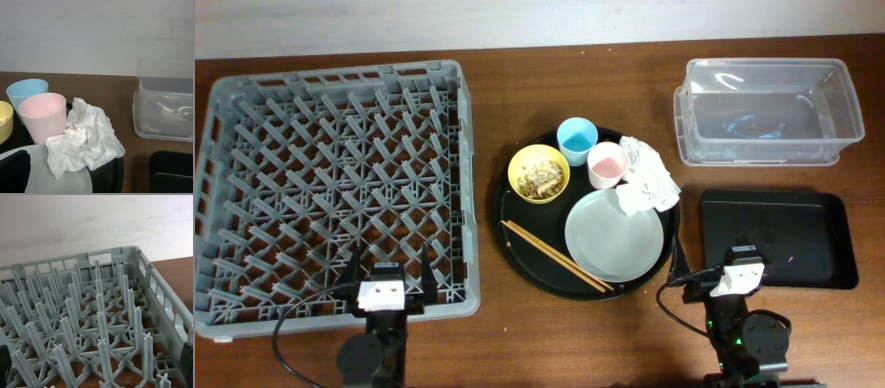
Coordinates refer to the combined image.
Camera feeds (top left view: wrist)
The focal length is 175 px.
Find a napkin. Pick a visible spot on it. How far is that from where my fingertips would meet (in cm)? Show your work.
Where the fingertips would meet: pixel (111, 159), depth ≈ 9.5 cm
Napkin: pixel (84, 142), depth ≈ 27.9 cm
Forward = object depth - fingertip depth = 27.9 - 9.5 = 18.4 cm
Right of the fingertips ≈ -4.3 cm
Down from the fingertips ≈ 4.0 cm
Distance = √(forward² + right² + down²) = √(18.4² + (-4.3)² + 4.0²) = 19.3 cm
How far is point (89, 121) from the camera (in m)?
0.300
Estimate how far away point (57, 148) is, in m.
0.263
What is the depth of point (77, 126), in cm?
29.9
